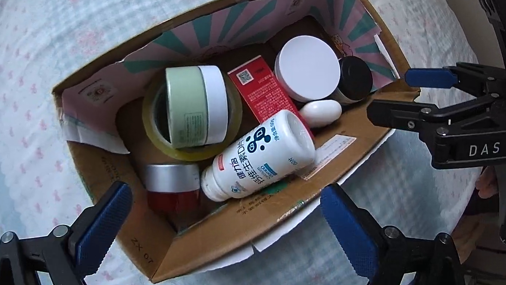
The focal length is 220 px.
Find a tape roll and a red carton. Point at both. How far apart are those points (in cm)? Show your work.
Tape roll: at (154, 112), depth ≈ 19.6 cm
Red carton: at (263, 96), depth ≈ 21.2 cm
Gap across the image ≈ 10.3 cm
Depth gap = 21.2 − 19.6 = 1.6 cm
Distance = √(gap across the image² + depth gap²) = √(10.3² + 1.6²) = 10.4 cm
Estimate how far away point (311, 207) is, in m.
0.147
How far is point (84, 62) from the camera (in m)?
0.236
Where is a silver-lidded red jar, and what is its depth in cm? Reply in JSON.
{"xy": [173, 184], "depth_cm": 18.0}
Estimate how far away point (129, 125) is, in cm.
22.5
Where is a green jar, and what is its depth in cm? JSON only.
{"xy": [196, 108], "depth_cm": 15.7}
